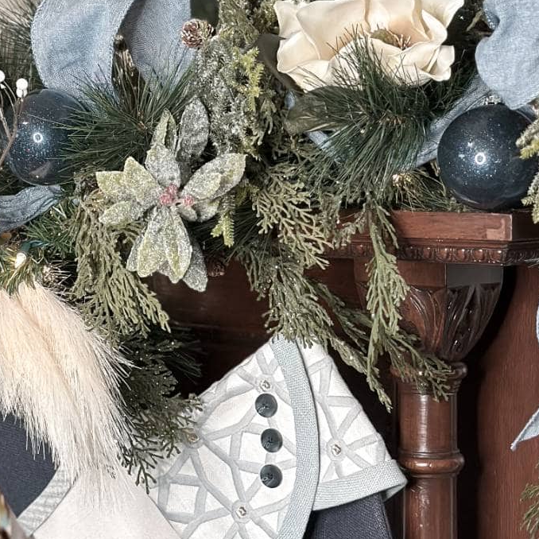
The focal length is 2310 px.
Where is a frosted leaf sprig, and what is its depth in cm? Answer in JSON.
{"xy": [170, 197], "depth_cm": 223.1}
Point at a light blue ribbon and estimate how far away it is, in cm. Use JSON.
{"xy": [98, 24], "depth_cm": 231.2}
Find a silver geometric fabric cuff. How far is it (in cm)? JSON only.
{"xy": [270, 463], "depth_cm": 241.6}
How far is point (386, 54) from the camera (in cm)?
215.1
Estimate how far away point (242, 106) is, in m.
2.24
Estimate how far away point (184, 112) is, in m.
2.27
